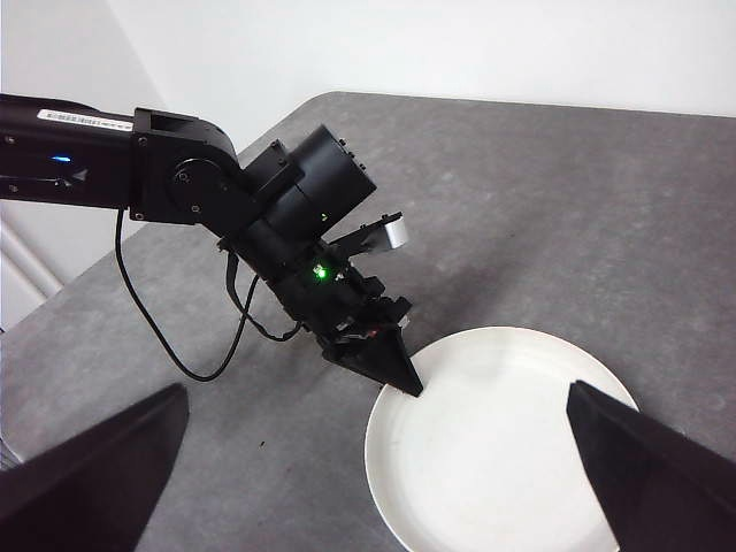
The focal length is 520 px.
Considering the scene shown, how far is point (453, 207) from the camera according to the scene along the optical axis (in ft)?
2.187

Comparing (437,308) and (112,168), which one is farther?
(437,308)

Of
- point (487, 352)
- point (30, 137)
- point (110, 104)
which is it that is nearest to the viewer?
point (30, 137)

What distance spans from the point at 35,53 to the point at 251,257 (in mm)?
1026

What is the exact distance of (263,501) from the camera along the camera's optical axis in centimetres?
44.5

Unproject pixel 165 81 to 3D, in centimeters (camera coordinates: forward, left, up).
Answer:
(129.8, 52.8, 48.2)

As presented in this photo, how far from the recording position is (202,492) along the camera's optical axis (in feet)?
1.534

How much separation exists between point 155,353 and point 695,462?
629 millimetres

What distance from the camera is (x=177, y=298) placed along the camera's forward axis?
69.1cm

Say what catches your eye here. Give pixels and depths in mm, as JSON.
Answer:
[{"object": "white plate", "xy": [495, 461], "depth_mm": 409}, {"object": "grey desk", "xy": [552, 206], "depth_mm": 616}]

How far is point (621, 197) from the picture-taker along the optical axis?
595 millimetres

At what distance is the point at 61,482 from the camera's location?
81mm

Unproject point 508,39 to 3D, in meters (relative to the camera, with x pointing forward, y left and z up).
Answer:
(0.756, -0.191, 0.341)

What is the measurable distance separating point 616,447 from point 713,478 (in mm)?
22

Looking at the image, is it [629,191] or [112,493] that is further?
[629,191]

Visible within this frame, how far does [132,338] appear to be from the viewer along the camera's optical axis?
0.655m

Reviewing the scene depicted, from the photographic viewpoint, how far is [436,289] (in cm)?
57.1

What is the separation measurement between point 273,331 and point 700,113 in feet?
1.983
